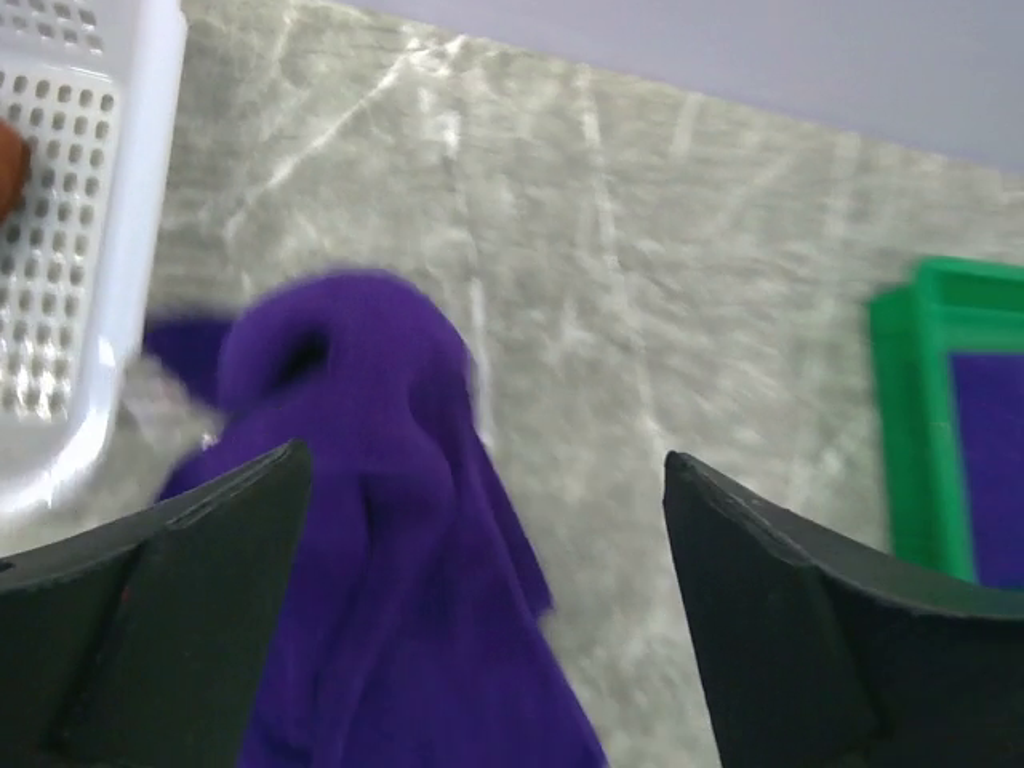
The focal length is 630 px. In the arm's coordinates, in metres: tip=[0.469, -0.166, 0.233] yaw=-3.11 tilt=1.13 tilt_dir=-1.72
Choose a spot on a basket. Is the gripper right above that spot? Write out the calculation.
Basket: pixel (90, 68)
Where the gripper would land: (376, 492)
Offset right in the picture ≈ -0.156 m
Offset up in the picture ≈ 0.211 m
Picture right, in the arm's axes = (cos(yaw), sin(yaw)) = (cos(-3.11), sin(-3.11)) = (-1.000, -0.032)
Picture up, in the arm's axes = (-sin(yaw), cos(yaw)) = (0.032, -1.000)
Move = offset right × picture right + offset up × picture up = -0.156 × (-1.000, -0.032) + 0.211 × (0.032, -1.000) = (0.163, -0.206) m
New position = tip + move = (0.469, -0.166) + (0.163, -0.206) = (0.632, -0.372) m
Distance to move = √(0.163² + (-0.206)²) = 0.263 m
Lined up (within 0.02 m)? 0.263 ≥ 0.02, so no
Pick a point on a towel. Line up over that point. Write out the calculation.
Towel: pixel (410, 656)
Where the gripper would land: (376, 492)
Offset right in the picture ≈ 0.027 m
Offset up in the picture ≈ -0.084 m
Picture right, in the arm's axes = (cos(yaw), sin(yaw)) = (cos(-3.11), sin(-3.11)) = (-1.000, -0.032)
Picture up, in the arm's axes = (-sin(yaw), cos(yaw)) = (0.032, -1.000)
Move = offset right × picture right + offset up × picture up = 0.027 × (-1.000, -0.032) + (-0.084) × (0.032, -1.000) = (-0.030, 0.083) m
New position = tip + move = (0.469, -0.166) + (-0.030, 0.083) = (0.439, -0.083) m
Distance to move = √((-0.030)² + 0.083²) = 0.088 m
Lined up already (within 0.02 m)? 0.088 ≥ 0.02, so no
